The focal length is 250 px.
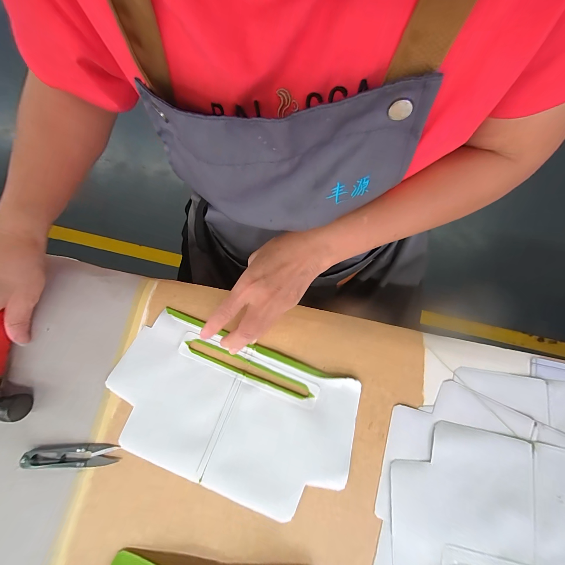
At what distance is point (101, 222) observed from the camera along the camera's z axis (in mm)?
622

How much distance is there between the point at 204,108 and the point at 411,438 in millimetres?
395

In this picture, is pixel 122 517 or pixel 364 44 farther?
pixel 122 517

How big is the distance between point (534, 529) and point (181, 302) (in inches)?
18.45

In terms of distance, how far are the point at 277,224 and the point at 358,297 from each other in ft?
0.837

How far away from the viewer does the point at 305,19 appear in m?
0.145

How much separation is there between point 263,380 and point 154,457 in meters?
0.148

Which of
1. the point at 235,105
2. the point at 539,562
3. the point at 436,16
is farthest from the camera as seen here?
the point at 539,562

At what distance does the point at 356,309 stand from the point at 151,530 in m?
0.387

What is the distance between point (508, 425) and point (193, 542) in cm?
38.3

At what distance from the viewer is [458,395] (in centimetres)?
30.5

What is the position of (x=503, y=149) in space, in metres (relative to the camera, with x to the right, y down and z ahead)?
(0.199, -0.120, 0.227)

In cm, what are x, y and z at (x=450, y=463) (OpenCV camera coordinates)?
(19.1, 20.6, 28.7)

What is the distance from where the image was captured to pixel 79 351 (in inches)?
12.17

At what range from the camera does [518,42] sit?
144mm

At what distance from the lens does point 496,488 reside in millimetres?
281

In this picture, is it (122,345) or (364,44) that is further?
(122,345)

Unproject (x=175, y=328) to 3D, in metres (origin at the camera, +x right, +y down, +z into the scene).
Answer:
(-0.134, 0.058, 0.317)

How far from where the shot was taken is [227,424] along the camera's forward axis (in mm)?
296

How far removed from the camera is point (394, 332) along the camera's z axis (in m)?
0.324

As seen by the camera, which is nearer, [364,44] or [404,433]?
[364,44]

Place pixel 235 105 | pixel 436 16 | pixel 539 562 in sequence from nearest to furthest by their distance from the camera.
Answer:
pixel 436 16, pixel 235 105, pixel 539 562

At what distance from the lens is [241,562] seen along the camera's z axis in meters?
0.271
